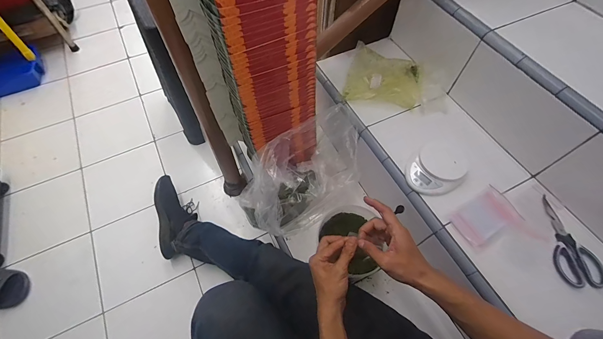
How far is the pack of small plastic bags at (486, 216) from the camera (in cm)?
59.8
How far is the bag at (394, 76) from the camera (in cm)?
78.1
